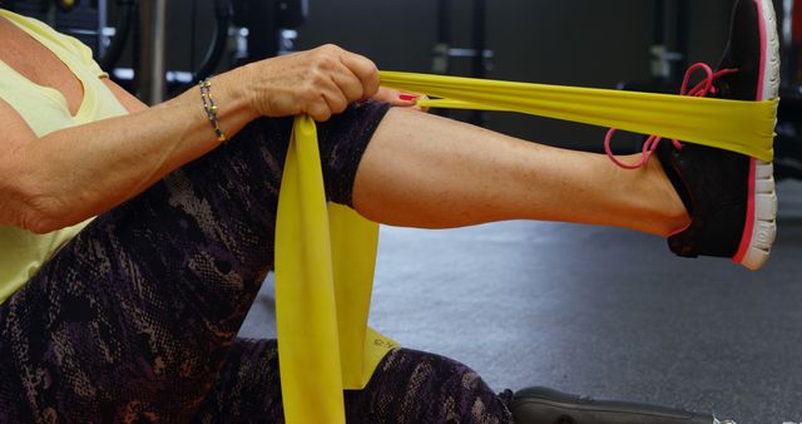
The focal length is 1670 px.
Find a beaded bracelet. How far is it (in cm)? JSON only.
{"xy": [211, 109], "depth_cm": 158.5}
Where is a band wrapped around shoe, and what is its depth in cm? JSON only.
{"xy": [610, 109], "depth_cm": 166.4}
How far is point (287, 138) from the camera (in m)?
1.61
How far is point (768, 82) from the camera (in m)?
1.63
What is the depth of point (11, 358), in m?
1.64
